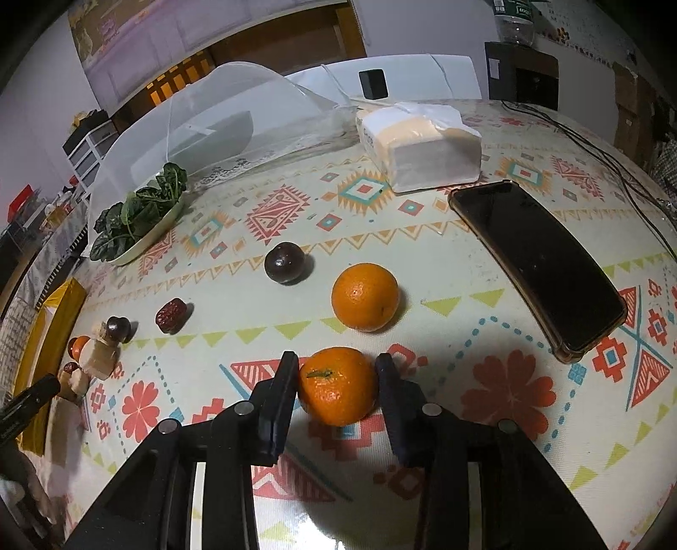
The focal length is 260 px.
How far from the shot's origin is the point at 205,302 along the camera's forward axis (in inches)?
7.78

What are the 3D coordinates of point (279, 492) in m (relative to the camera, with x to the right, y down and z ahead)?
(-0.027, 0.100, 0.100)

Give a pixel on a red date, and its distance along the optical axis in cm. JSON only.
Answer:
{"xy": [170, 314], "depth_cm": 17.8}

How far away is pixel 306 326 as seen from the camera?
0.159 metres

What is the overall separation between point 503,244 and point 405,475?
14.8 cm

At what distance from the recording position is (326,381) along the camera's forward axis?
4.00 inches

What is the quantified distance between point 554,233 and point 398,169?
13.7 cm

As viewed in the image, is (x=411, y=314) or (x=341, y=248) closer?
(x=411, y=314)

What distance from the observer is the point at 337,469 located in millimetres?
103

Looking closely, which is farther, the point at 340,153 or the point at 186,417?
the point at 340,153

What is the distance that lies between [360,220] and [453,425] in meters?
0.177

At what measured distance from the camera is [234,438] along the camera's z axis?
0.204ft

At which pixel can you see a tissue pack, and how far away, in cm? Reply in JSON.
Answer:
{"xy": [417, 146], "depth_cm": 18.1}

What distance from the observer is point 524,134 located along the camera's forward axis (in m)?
0.274

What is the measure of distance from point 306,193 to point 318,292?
0.141m

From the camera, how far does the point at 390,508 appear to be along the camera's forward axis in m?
0.085

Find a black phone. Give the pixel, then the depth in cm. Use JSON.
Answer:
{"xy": [538, 262], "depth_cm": 12.7}

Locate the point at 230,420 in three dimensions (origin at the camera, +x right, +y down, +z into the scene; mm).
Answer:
(-33, 40, 70)

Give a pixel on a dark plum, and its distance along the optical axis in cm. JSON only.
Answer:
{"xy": [284, 262], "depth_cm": 17.2}

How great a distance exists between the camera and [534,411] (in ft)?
0.300
